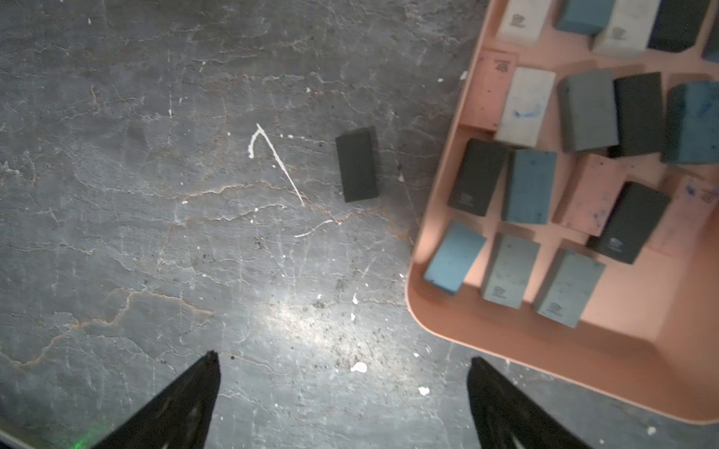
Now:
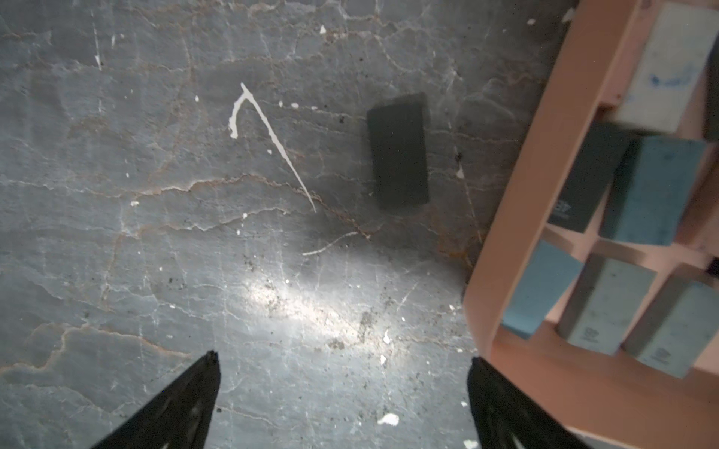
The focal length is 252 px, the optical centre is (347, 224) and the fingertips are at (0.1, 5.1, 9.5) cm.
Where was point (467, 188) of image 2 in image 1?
[407, 188]
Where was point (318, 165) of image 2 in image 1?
[305, 174]
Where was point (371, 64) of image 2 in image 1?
[339, 109]
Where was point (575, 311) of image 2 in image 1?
[488, 275]
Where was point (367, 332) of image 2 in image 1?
[340, 294]
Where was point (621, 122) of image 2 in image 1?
[500, 141]
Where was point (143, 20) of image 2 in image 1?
[199, 87]
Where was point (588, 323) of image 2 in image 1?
[496, 282]
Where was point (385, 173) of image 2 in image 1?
[349, 179]
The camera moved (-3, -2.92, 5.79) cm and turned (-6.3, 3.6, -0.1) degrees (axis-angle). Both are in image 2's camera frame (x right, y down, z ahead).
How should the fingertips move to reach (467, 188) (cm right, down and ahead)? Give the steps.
Match in image 1: (407, 188)
Lens distortion: small
Corrected for the turn = (407, 188) rotated by (6.3, -3.6, 0.1) degrees = (392, 160)
Parallax in x = 392 - 467 = -75 px
Pixels from centre = 392 - 347 = 45 px
Depth = (focal length * move right - pixels from centre * move ahead) / parallax = (252 * (-3) - 45 * 5.79) / (-75) = (-756 - 260.55) / (-75) = -1016.55 / (-75) = 13.6 cm
Right of the camera = (x - centre x) * depth / focal length = (467 - 347) * 13.6 / 252 = 6.5 cm
Down from the camera = (y - centre y) * depth / focal length = (188 - 224) * 13.6 / 252 = -1.9 cm
From the fingertips = (right, down, depth) - fingertips = (6.5, -1.9, 13.6) - (0.1, 5.1, 9.5) = (6.4, -7.0, 4.1) cm
Is that point where the fingertips would close? no
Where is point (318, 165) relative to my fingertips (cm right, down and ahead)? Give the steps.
Match in image 1: (305, 174)
Lens distortion: small
Corrected for the turn = (305, 174) rotated by (6.3, -3.6, 0.1) degrees = (287, 143)
Parallax in x = 287 - 318 = -31 px
Pixels from centre = 287 - 347 = -60 px
Depth = (focal length * move right - pixels from centre * move ahead) / parallax = (252 * (-3) - (-60) * 5.79) / (-31) = (-756 - (-347.4)) / (-31) = -408.6 / (-31) = 13.2 cm
Right of the camera ~ -1.5 cm
Down from the camera ~ -2.9 cm
From the fingertips = (right, down, depth) - fingertips = (-1.5, -2.9, 13.2) - (0.1, 5.1, 9.5) = (-1.6, -8.0, 3.7) cm
Is that point where the fingertips would close? no
